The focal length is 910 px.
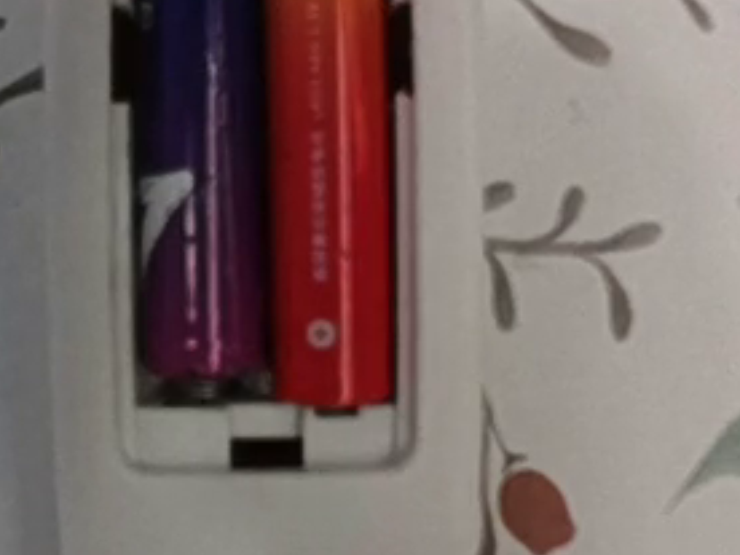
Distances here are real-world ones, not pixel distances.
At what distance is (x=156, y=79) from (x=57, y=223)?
1.4cm

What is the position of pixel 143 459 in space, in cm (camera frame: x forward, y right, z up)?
(7.1, -1.8, -1.5)

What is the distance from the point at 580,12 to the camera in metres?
0.092

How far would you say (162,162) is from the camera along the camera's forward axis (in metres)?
0.070

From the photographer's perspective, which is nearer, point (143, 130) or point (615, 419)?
point (143, 130)

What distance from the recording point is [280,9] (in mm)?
71

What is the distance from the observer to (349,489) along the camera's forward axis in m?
0.073

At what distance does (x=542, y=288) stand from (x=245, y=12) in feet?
0.138

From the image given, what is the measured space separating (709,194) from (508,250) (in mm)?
24

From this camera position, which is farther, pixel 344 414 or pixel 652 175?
pixel 652 175

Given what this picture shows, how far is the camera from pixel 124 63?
7.1 centimetres

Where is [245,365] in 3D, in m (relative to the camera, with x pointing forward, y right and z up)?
(0.072, -0.010, -0.007)

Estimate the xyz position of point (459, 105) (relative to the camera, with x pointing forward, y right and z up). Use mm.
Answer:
(73, 7, 14)

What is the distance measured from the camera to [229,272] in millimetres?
71

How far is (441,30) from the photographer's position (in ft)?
0.238

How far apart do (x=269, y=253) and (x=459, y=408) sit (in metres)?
0.020

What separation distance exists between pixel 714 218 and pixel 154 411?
0.062 m

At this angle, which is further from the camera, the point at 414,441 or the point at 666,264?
the point at 666,264

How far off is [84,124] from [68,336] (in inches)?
0.67

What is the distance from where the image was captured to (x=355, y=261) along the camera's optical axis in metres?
0.072

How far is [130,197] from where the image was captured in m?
0.071
